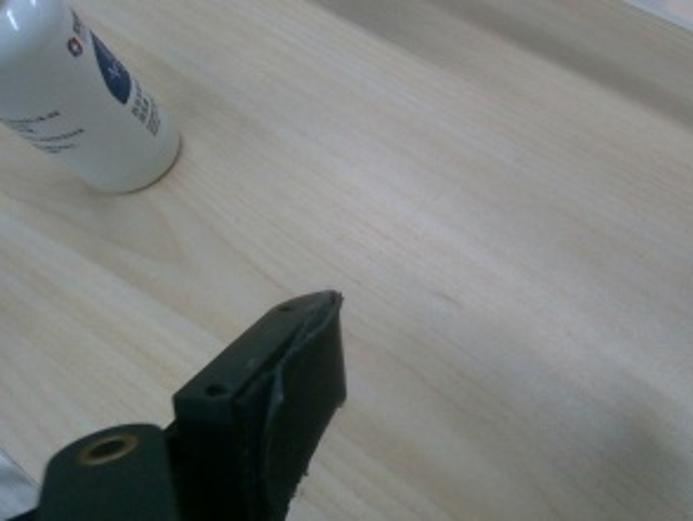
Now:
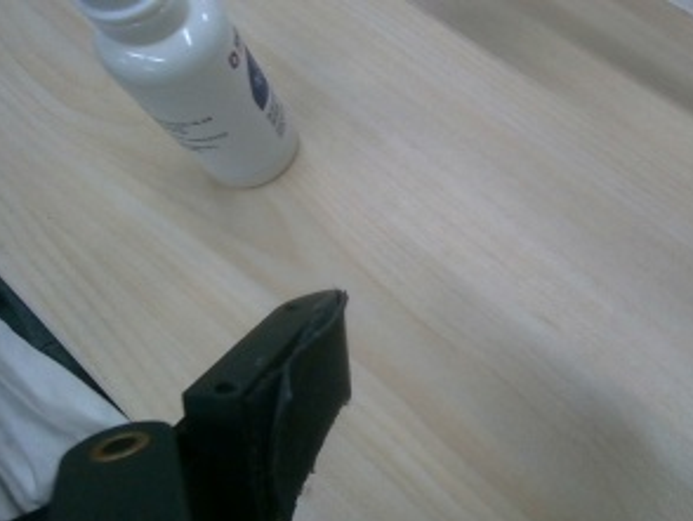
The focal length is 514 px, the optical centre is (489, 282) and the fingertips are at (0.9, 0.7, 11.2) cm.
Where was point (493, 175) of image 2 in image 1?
[386, 158]
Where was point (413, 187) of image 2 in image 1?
[304, 176]
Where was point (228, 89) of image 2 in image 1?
[73, 80]
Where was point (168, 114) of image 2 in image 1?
[9, 111]
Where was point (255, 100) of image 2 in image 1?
[112, 93]
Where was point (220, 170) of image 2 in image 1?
[90, 175]
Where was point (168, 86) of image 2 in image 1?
out of view
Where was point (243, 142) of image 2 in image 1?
[107, 140]
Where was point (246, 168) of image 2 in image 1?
[118, 170]
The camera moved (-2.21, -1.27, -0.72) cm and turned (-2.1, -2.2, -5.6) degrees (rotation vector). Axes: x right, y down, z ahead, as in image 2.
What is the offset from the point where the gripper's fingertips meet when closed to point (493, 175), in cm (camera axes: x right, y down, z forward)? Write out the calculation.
In image 1: (386, 158)
Lens distortion: small
With the camera's turn undone = (386, 158) rotated by (2.1, 2.2, 5.6) degrees = (419, 130)
Parallax in x = 419 - 493 = -74 px
Pixels from centre = 419 - 489 = -70 px
Depth = (focal length * move right - pixels from centre * move ahead) / parallax = (514 * (-2.21) - (-70) * (-0.72)) / (-74) = (-1135.94 - 50.4) / (-74) = -1186.34 / (-74) = 16.0 cm
Right of the camera = (x - centre x) * depth / focal length = (493 - 489) * 16.0 / 514 = 0.1 cm
Down from the camera = (y - centre y) * depth / focal length = (175 - 282) * 16.0 / 514 = -3.3 cm
From the fingertips = (right, down, depth) - fingertips = (0.1, -3.3, 16.0) - (0.9, 0.7, 11.2) = (-0.8, -4.0, 4.8) cm
Between the fingers? no
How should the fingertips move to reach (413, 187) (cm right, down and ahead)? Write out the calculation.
In image 1: (304, 176)
Lens distortion: small
With the camera's turn undone = (304, 176) rotated by (2.1, 2.2, 5.6) degrees = (336, 141)
Parallax in x = 336 - 413 = -77 px
Pixels from centre = 336 - 489 = -153 px
Depth = (focal length * move right - pixels from centre * move ahead) / parallax = (514 * (-2.21) - (-153) * (-0.72)) / (-77) = (-1135.94 - 110.16) / (-77) = -1246.1 / (-77) = 16.2 cm
Right of the camera = (x - centre x) * depth / focal length = (413 - 489) * 16.2 / 514 = -2.4 cm
Down from the camera = (y - centre y) * depth / focal length = (187 - 282) * 16.2 / 514 = -3.0 cm
From the fingertips = (right, down, depth) - fingertips = (-2.4, -3.0, 16.2) - (0.9, 0.7, 11.2) = (-3.3, -3.7, 5.0) cm
Between the fingers? no
